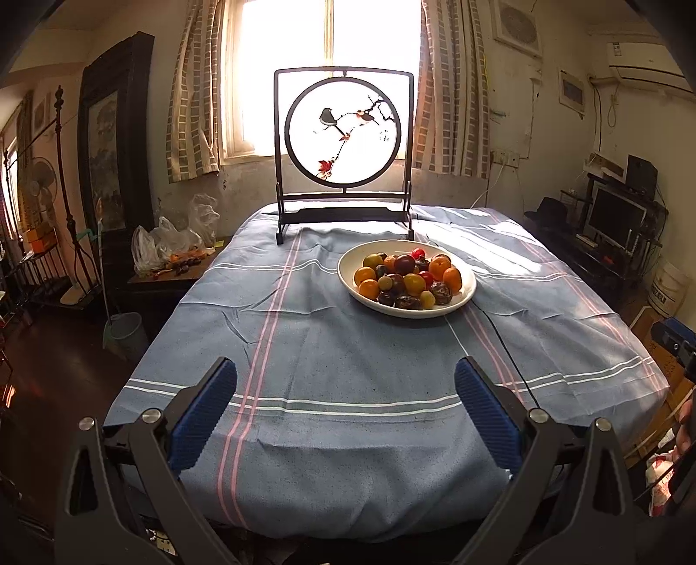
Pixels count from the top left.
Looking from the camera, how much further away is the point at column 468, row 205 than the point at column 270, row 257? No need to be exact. 0.77 m
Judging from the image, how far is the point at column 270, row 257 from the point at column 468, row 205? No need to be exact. 1.22 m
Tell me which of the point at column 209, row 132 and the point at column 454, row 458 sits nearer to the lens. the point at column 454, row 458
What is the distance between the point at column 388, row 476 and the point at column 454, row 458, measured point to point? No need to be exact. 0.07 m
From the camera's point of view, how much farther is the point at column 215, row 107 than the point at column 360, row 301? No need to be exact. 0.61 m
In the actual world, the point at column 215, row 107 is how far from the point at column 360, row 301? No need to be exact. 1.32 m
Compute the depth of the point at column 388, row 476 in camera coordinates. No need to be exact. 0.19 m
